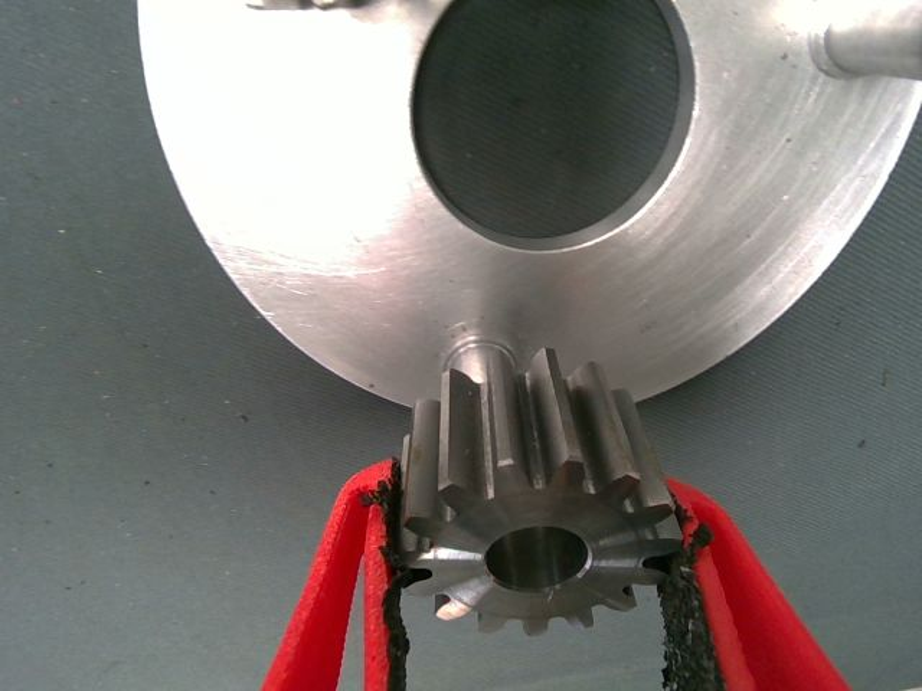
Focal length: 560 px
Check whether the steel planetary gear measures more than 0.6 inches from side to side. Format: JSON

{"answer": true}

Give me the depth of the steel planetary gear. Give it in inches. Format: JSON

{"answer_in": 2.9}

